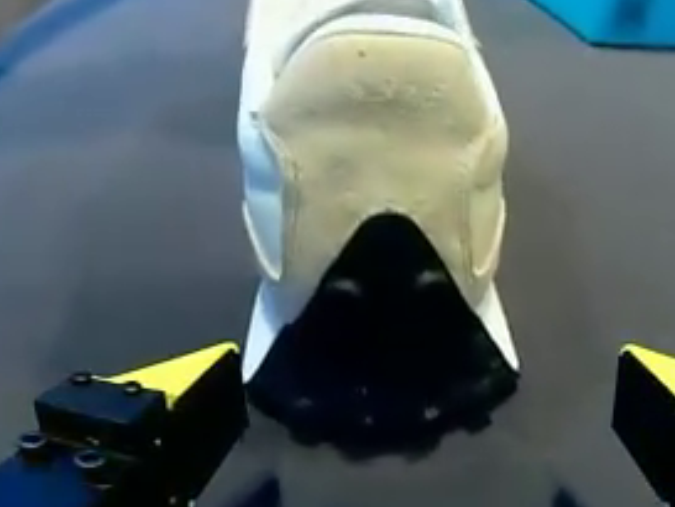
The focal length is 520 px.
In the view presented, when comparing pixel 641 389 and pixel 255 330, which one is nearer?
pixel 641 389

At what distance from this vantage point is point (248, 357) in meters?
0.182

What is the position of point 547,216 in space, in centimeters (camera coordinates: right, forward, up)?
(10.2, 24.0, 1.7)

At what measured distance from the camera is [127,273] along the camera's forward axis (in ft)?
0.730

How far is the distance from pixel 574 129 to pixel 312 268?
25.0cm

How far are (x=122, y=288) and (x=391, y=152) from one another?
0.156m

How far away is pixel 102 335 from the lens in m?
0.197

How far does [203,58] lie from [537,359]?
0.350 m

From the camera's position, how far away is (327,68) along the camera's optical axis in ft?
0.348

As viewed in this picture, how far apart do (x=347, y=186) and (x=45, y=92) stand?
374 mm

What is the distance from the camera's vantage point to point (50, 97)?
363 millimetres

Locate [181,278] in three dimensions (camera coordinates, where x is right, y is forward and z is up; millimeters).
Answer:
(-68, 220, -12)

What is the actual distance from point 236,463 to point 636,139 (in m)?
0.297

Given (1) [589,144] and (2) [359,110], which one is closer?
(2) [359,110]

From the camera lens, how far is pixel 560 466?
14.9cm

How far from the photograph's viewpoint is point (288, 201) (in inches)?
4.73

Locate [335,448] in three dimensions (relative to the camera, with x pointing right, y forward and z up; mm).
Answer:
(-3, 162, -64)

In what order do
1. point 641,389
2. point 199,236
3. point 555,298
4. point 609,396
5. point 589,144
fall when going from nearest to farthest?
1. point 641,389
2. point 609,396
3. point 555,298
4. point 199,236
5. point 589,144

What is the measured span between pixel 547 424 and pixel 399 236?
0.098 meters

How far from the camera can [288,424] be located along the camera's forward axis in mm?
167

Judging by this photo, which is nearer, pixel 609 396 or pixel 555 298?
pixel 609 396

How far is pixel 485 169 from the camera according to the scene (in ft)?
0.383

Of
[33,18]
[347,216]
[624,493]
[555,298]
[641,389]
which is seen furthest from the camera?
[33,18]
